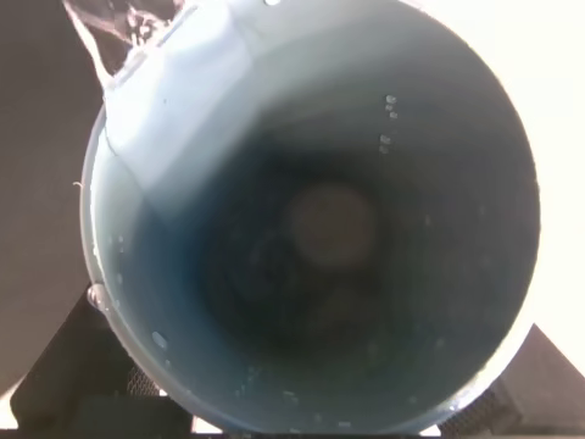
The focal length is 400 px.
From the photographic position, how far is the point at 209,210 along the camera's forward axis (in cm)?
11.6

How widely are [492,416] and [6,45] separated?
0.27 meters

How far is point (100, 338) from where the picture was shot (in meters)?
0.07

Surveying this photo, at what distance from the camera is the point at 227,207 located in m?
0.13

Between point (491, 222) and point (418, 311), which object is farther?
point (418, 311)

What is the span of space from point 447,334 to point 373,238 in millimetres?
59

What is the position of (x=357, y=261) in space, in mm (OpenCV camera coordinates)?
(23, 15, 142)

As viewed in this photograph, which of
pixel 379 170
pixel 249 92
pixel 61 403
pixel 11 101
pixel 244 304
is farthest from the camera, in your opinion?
pixel 11 101

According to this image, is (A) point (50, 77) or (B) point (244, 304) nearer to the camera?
(B) point (244, 304)

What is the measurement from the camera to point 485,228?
3.22 inches

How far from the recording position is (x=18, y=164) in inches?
10.76

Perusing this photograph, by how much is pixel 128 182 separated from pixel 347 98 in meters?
0.06

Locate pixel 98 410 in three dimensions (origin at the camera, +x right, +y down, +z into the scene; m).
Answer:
(-0.032, 0.031, 0.062)

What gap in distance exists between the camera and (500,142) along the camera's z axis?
0.07 metres

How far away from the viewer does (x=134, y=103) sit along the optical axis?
66 mm

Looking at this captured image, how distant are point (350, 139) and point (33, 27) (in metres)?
0.21

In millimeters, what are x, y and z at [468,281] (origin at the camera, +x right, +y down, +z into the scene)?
(36, 13, 85)

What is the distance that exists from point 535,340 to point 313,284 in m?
0.08

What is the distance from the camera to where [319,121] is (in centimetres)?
10.7

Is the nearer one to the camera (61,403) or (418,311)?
(61,403)

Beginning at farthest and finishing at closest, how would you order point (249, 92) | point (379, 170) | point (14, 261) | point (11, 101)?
point (14, 261), point (11, 101), point (379, 170), point (249, 92)

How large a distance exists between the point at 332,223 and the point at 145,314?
0.09m

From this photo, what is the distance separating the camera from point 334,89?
9.4 cm
